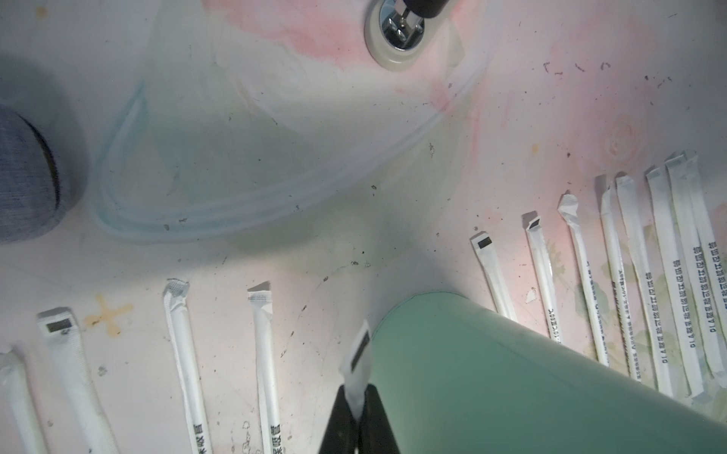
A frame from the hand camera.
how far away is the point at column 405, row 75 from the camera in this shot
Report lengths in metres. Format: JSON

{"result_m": 0.161}

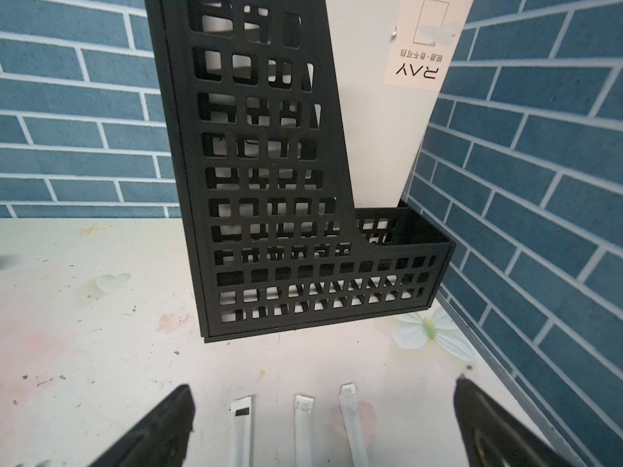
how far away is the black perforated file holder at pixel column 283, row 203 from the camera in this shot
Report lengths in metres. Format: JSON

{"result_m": 0.221}

